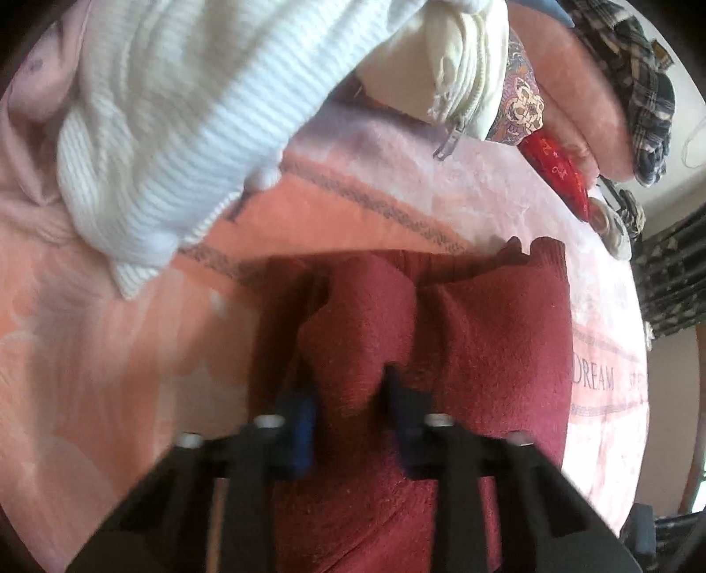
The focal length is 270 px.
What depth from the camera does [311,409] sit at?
93mm

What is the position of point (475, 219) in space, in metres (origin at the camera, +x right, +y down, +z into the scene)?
(0.131, -0.084, 0.256)

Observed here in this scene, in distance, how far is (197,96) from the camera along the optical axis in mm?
75

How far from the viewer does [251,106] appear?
0.08m

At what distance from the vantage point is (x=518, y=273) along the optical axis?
18.3 centimetres

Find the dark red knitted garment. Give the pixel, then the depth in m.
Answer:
(463, 352), 0.135 m

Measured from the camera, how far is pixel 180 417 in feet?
0.42

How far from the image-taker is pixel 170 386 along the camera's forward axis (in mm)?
133

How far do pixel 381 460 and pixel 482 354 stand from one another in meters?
0.08

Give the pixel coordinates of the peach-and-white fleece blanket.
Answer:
(110, 352)

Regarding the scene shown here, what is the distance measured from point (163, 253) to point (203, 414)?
97 mm

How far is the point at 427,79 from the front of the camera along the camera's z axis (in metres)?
0.13

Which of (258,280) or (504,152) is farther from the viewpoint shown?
(504,152)

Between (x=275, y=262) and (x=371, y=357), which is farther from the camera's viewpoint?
(x=275, y=262)

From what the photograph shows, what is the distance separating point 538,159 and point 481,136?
0.35m

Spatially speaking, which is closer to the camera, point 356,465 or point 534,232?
point 356,465

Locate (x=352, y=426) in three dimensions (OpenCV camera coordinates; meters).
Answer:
(0.000, 0.051, 0.100)

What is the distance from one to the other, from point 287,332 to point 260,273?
0.161ft

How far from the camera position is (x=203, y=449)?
6.2 centimetres
